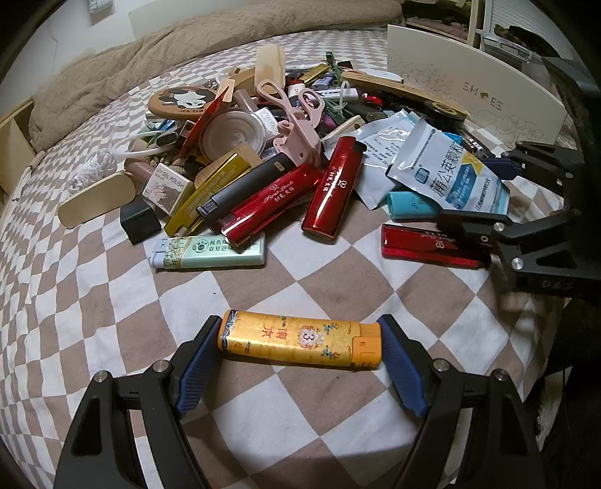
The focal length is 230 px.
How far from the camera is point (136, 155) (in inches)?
5.99

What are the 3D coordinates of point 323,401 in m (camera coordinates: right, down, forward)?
(0.012, 0.065, 0.091)

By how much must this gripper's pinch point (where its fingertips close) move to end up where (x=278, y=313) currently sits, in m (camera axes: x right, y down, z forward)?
(-0.010, -0.006, -0.013)

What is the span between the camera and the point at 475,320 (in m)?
0.100

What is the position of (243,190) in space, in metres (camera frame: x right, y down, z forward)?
(-0.036, -0.044, 0.145)

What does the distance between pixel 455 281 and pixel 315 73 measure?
329mm

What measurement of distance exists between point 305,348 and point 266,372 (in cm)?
2.3

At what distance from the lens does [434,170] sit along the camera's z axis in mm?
134

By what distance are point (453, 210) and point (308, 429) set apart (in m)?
0.146

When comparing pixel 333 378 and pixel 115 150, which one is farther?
pixel 115 150

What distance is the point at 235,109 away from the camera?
163mm

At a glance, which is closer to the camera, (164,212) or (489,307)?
(489,307)

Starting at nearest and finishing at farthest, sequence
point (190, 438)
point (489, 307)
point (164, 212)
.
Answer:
1. point (190, 438)
2. point (489, 307)
3. point (164, 212)

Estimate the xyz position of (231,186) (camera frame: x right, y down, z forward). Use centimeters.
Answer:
(-4.5, -4.8, 14.4)

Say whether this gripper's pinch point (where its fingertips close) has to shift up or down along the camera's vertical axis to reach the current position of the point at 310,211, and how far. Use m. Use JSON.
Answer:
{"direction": "up", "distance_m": 0.063}

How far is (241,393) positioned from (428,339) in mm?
96

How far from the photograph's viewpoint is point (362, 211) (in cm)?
15.0

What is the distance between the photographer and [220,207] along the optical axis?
0.454 ft

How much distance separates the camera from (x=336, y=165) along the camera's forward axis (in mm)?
146

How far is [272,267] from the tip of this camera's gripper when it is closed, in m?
0.033

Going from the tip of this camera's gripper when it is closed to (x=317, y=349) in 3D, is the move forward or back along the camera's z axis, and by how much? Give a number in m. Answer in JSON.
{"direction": "back", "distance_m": 0.032}

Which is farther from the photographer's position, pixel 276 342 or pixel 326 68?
pixel 326 68

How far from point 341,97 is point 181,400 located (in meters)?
0.269

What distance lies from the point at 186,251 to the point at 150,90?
2.023ft

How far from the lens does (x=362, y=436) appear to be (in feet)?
0.260

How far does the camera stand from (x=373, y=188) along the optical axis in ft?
0.494

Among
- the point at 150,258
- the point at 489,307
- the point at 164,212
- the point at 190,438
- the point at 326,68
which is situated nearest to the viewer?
the point at 190,438
